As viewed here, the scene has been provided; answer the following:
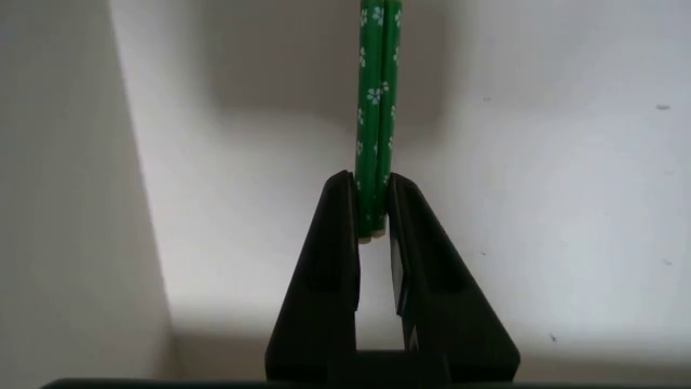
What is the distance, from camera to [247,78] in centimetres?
14.9

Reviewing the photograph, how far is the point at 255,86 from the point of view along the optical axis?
0.151m

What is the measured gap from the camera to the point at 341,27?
0.144 metres

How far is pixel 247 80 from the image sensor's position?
0.150m

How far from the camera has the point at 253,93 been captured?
0.152 m
